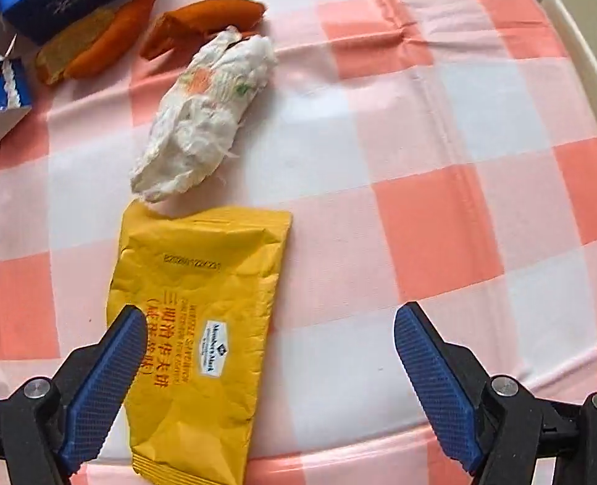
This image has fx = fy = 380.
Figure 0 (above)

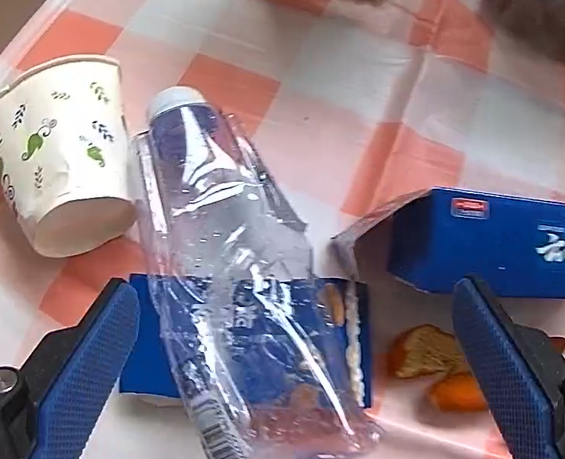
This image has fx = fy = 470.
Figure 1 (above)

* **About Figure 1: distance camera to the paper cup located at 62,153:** 18.6 centimetres
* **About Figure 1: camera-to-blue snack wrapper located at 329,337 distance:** 16.9 centimetres
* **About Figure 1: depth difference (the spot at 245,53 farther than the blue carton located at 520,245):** 9.4 centimetres
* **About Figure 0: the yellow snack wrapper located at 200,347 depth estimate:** 15.4 centimetres
